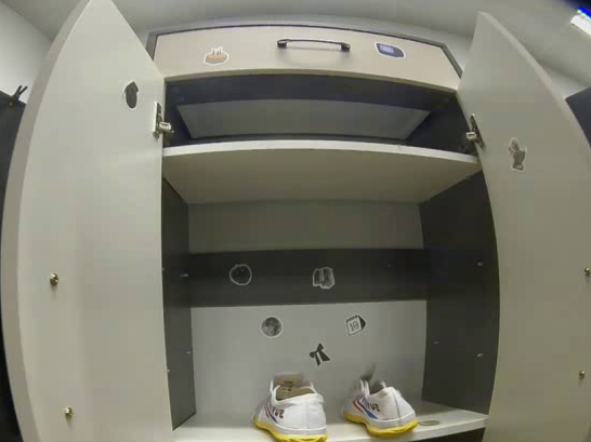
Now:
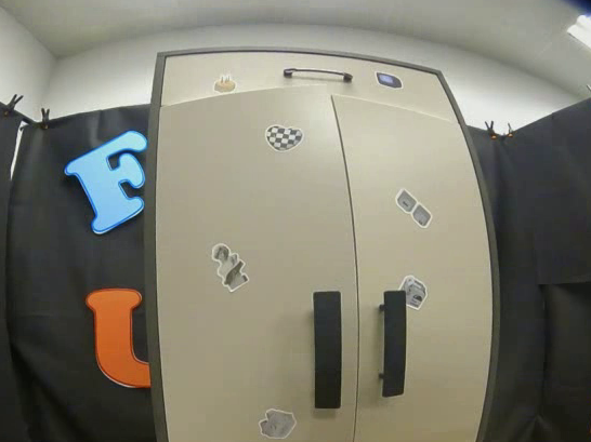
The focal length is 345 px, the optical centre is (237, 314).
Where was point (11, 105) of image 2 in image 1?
[15, 96]
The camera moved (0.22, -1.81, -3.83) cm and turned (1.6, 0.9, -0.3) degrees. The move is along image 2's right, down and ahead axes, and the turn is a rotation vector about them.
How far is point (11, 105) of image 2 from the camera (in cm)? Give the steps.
In image 1: (15, 96)
Lens distortion: too large to triangulate
Estimated depth: about 82.2 cm
